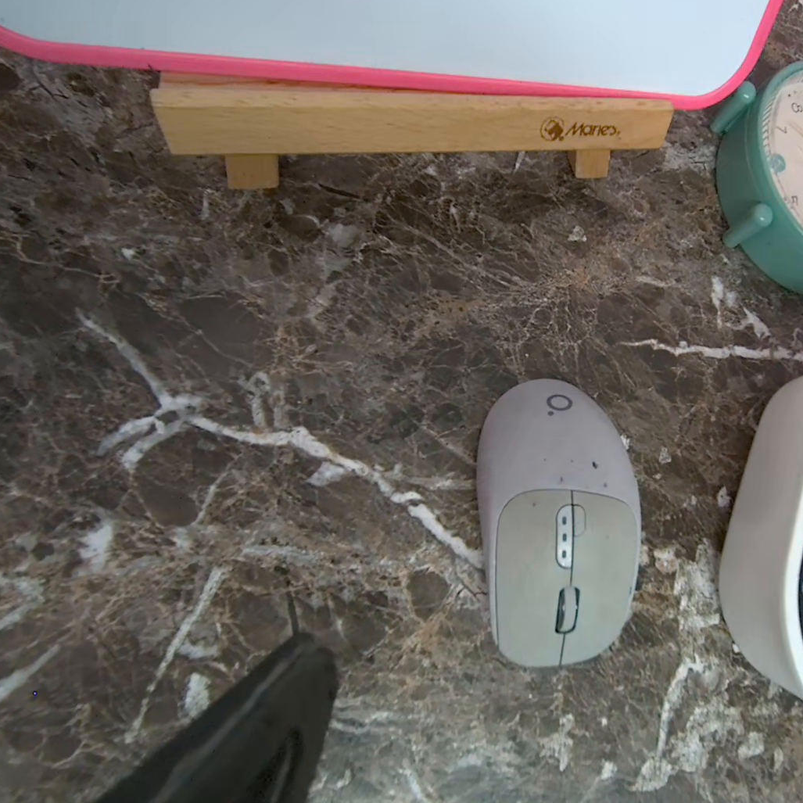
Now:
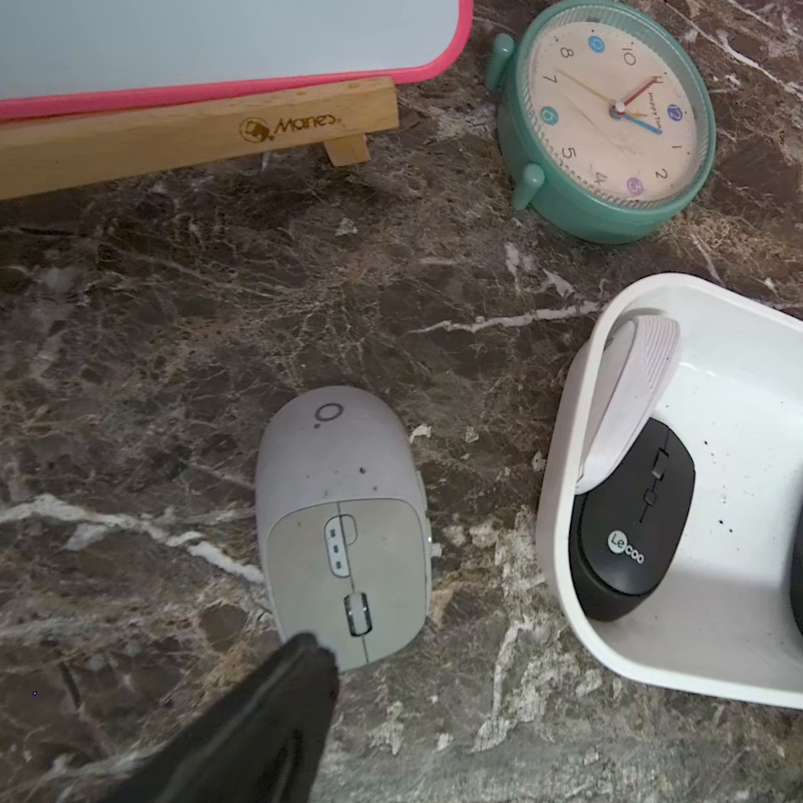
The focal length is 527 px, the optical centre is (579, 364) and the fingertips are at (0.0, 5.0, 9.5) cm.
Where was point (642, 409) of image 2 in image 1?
out of view
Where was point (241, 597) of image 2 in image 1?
[446, 568]
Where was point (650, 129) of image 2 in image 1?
out of view
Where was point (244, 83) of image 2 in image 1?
[557, 86]
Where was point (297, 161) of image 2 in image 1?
[544, 167]
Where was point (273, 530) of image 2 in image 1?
[506, 505]
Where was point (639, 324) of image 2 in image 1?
out of view
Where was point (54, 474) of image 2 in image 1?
[311, 410]
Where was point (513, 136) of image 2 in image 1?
[741, 176]
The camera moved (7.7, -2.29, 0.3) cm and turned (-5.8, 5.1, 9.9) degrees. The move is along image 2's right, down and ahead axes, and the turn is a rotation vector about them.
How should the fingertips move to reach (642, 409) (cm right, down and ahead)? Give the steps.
Same point in image 1: out of view, so can't triangulate
Estimated depth: about 23.1 cm
Right of the camera = (x - centre x) * depth / focal length = (642 - 579) * 23.1 / 527 = 2.8 cm
Down from the camera = (y - centre y) * depth / focal length = (409 - 364) * 23.1 / 527 = 2.0 cm
Offset = (right, down, depth) - fingertips = (2.8, 2.0, 23.1) - (0.0, 5.0, 9.5) = (2.8, -3.0, 13.6) cm
Between the fingers? no
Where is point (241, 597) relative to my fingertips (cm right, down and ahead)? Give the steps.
Same point in image 1: (446, 568)
Lens distortion: small
Corrected for the turn = (446, 568) rotated by (5.8, -5.1, -9.9) degrees = (433, 536)
Disparity in x = 433 - 241 = 192 px
Pixels from centre = 433 - 579 = -146 px
Depth = (focal length * move right - pixels from centre * move ahead) / disparity = (527 * 7.7 - (-146) * 0.3) / 192 = (4057.9 - (-43.8)) / 192 = 4101.7 / 192 = 21.4 cm
Right of the camera: about -13.7 cm
Down from the camera: about 8.9 cm
Offset = (right, down, depth) - fingertips = (-13.7, 8.9, 21.4) - (0.0, 5.0, 9.5) = (-13.7, 3.9, 11.9) cm
Between the fingers? no
